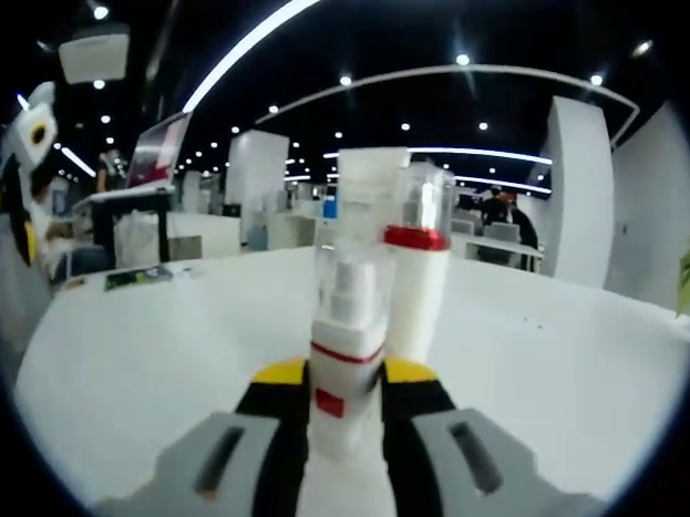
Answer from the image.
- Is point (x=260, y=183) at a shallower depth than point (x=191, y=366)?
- no
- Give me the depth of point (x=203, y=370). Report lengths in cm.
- 15.5 centimetres
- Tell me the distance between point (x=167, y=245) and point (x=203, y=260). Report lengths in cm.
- 31.6 centimetres
